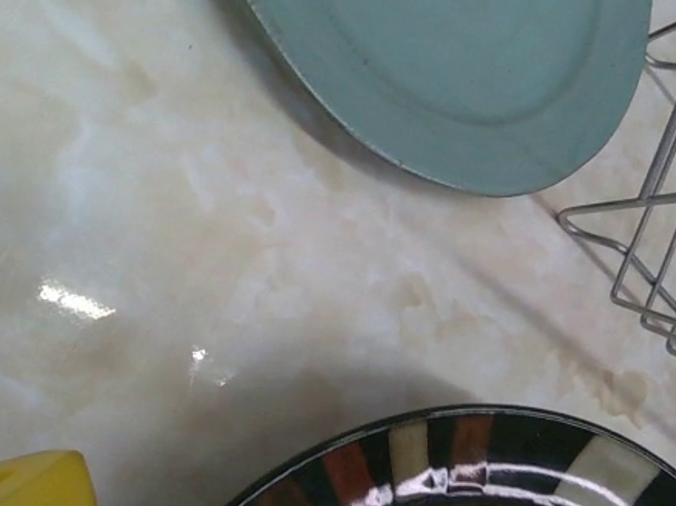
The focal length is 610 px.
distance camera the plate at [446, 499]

I'd estimate 0.179 metres.

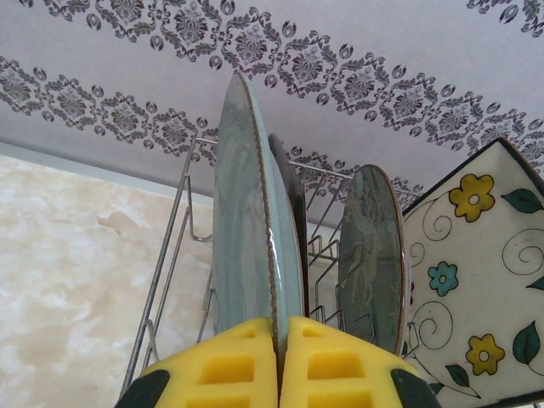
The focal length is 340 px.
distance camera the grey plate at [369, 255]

I'd estimate 0.343 metres.

